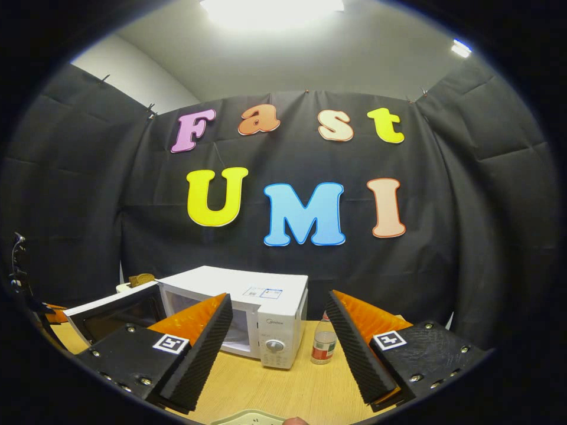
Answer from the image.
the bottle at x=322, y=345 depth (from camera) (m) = 0.337
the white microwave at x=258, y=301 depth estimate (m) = 0.378
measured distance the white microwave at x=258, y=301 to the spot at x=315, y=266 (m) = 0.435
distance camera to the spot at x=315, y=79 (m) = 1.623
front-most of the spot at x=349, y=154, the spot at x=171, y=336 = spot at x=171, y=336
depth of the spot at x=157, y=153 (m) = 0.892
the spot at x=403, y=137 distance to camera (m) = 0.769
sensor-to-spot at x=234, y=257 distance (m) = 0.799
